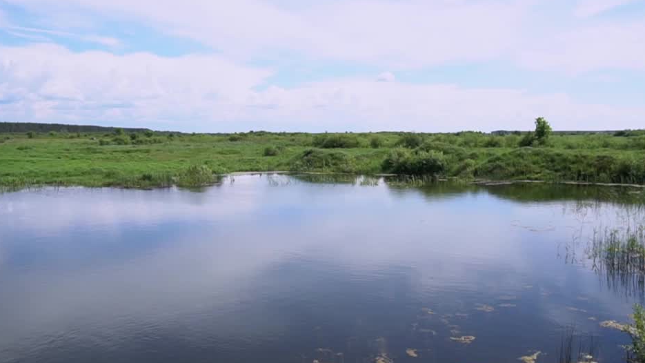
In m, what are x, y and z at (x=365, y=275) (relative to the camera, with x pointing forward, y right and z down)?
(12.23, 0.94, 2.07)

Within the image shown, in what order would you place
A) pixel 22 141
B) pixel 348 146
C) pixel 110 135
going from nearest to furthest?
pixel 348 146 → pixel 22 141 → pixel 110 135

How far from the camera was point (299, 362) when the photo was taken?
316 inches

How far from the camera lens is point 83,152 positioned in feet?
142

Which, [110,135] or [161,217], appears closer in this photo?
[161,217]

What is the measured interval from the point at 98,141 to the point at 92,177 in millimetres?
34096

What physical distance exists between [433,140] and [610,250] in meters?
32.9

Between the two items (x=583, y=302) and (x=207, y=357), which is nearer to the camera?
(x=207, y=357)

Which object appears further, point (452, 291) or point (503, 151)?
point (503, 151)

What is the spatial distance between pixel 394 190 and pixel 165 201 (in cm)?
1059

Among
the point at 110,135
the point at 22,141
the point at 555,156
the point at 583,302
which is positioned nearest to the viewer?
the point at 583,302

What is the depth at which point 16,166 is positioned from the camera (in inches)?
1249

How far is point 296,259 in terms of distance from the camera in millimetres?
13682

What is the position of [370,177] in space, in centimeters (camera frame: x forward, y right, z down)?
(3333, 292, -24)

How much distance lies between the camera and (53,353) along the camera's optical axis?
8440mm

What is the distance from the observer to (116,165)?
3372cm

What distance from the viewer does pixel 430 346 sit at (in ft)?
27.7

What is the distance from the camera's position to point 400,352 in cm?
823

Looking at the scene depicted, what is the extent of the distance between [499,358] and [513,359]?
19cm

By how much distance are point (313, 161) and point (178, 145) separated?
64.9ft

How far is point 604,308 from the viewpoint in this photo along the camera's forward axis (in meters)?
9.85

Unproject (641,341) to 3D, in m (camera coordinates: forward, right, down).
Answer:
(7.53, 4.36, 2.18)

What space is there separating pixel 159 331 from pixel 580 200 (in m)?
18.2
